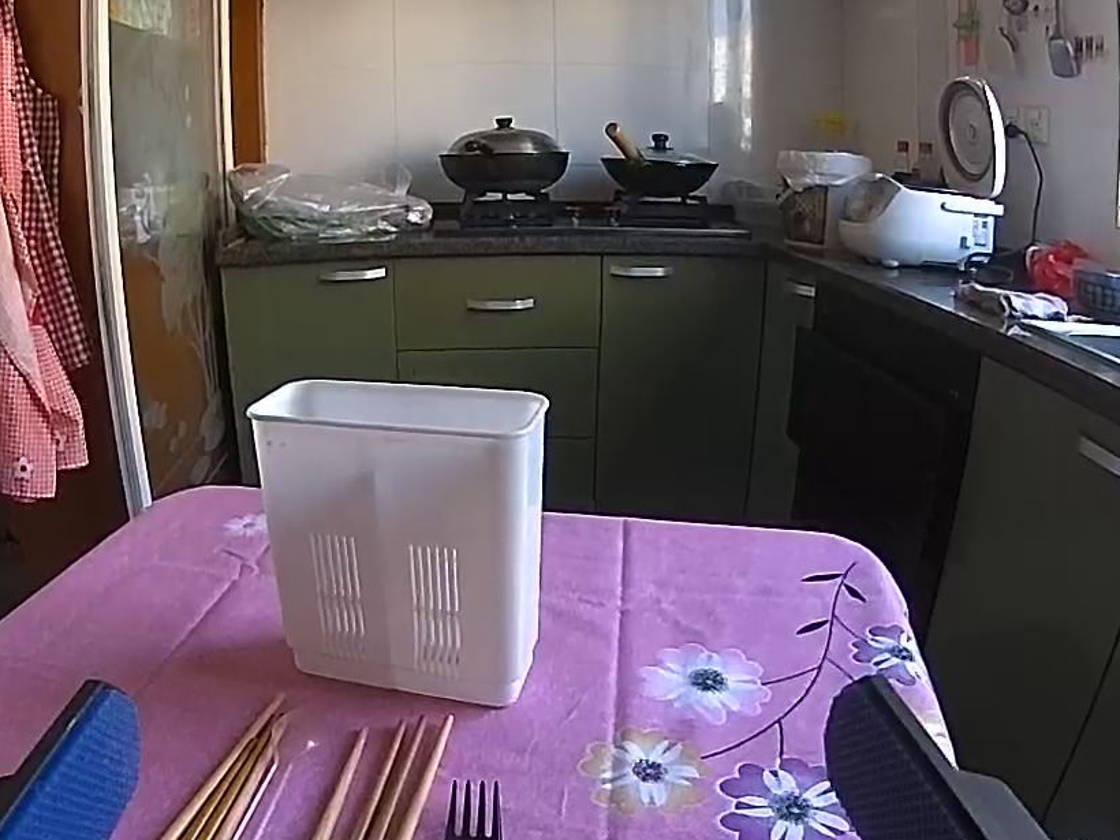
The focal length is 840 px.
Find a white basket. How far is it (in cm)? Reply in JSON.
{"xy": [398, 493], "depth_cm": 39.9}
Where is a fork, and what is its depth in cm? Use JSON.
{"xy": [474, 814], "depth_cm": 36.2}
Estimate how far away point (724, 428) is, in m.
2.01
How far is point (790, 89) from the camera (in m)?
2.21
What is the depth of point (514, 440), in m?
0.38
